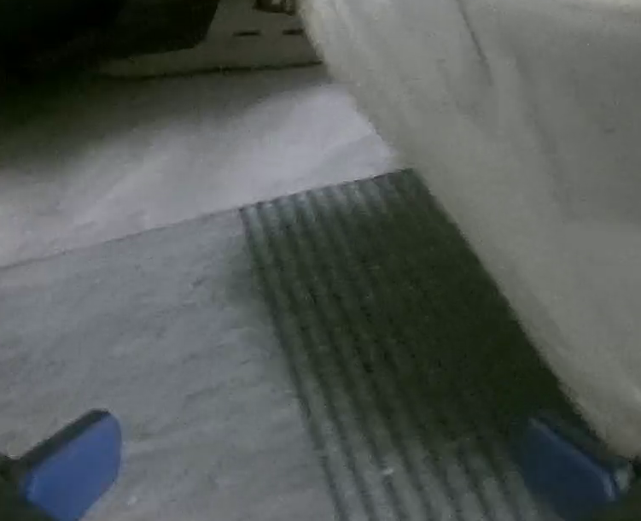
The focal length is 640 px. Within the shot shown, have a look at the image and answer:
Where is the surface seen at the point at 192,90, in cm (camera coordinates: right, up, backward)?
(-10.1, 13.4, -47.8)

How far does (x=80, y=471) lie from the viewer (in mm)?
109

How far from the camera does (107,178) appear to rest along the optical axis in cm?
39.9

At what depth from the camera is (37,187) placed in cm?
40.1

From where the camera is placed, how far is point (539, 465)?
0.118 metres

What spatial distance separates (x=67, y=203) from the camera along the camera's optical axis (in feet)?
1.246

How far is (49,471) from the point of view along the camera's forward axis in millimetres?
98

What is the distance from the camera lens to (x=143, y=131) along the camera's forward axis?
0.439m

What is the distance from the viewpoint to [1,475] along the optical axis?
0.292ft
